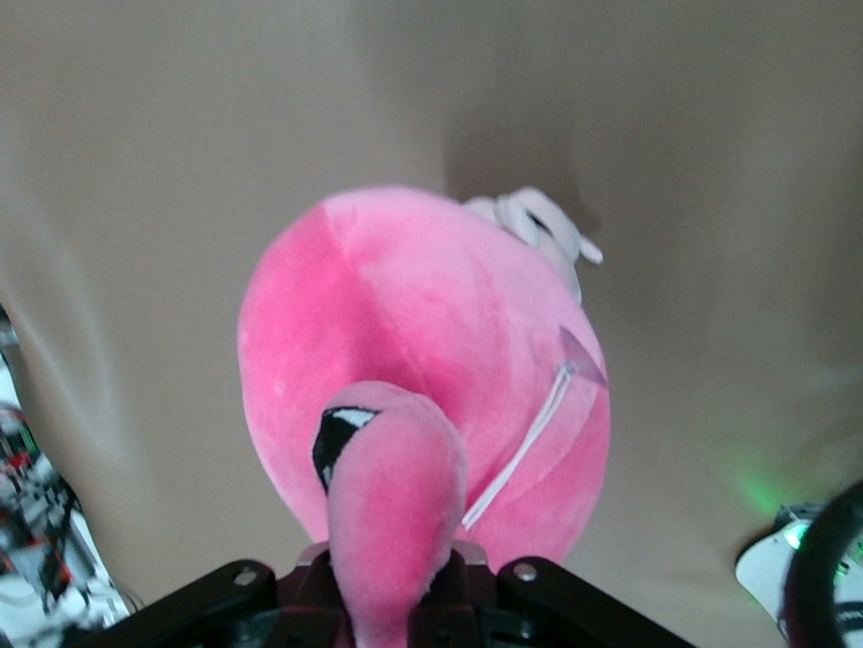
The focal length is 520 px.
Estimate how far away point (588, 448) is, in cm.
17.1
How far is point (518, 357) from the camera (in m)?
0.166
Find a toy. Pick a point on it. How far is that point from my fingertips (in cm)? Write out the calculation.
Where the fingertips would meet: pixel (400, 516), depth ≈ 16.4 cm
Toy: pixel (424, 367), depth ≈ 16.1 cm
Forward = object depth − fingertip depth = 16.1 − 16.4 = -0.3 cm
Right of the fingertips ≈ 0.7 cm
Down from the fingertips ≈ -4.7 cm
Total distance = √(forward² + right² + down²) = √((-0.3)² + 0.7² + (-4.7)²) = 4.8 cm
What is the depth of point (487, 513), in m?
0.164
